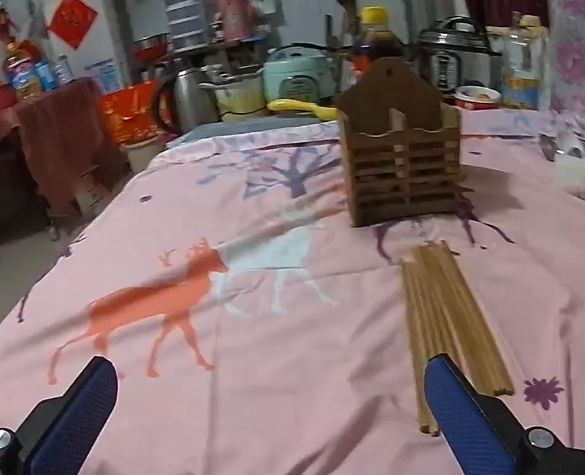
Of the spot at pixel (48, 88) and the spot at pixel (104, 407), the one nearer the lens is the spot at pixel (104, 407).
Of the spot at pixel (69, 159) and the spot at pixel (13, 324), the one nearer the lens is the spot at pixel (13, 324).
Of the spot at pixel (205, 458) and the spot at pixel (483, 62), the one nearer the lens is the spot at pixel (205, 458).
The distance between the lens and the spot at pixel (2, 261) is 1679 millimetres.
